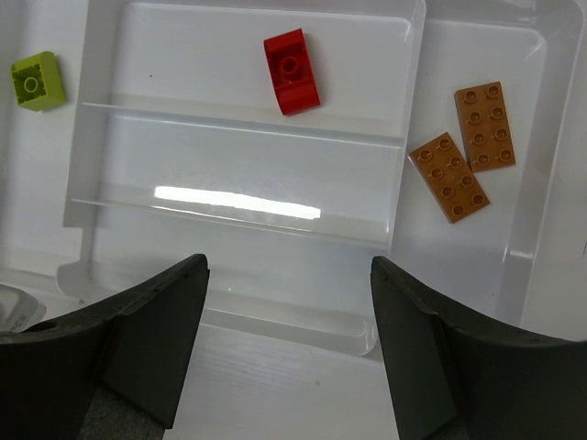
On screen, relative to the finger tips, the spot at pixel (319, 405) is lower.
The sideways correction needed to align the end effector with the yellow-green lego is 22.7 centimeters left.
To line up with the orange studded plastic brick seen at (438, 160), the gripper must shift right.
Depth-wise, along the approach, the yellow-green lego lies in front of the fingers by 20.8 centimeters.
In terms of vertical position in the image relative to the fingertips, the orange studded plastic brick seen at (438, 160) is further up.
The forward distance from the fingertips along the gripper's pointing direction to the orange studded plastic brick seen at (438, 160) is 12.7 centimeters.
